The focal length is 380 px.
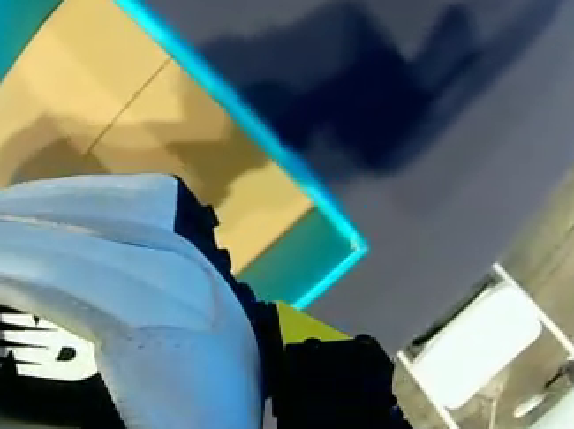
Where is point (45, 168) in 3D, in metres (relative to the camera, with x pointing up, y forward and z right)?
(0.044, 0.356, -0.272)

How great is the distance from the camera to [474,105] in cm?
37.9

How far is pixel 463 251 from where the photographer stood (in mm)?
434

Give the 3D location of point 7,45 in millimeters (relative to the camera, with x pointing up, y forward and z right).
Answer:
(169, 281, -292)

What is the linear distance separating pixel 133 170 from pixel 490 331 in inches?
40.35

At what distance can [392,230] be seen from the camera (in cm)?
41.5

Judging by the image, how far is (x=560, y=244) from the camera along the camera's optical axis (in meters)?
1.382

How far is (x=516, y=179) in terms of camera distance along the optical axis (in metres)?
0.413

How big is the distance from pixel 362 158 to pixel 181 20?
0.237m

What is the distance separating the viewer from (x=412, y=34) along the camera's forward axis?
350 millimetres

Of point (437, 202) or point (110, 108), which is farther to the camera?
point (437, 202)

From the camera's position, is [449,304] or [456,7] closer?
[456,7]

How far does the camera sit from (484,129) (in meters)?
0.389

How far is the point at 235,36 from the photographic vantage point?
337 millimetres

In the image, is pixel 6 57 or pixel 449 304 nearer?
pixel 6 57

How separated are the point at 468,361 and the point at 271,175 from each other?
3.106 feet

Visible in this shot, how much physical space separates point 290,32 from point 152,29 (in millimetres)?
174

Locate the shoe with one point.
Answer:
(39,295)
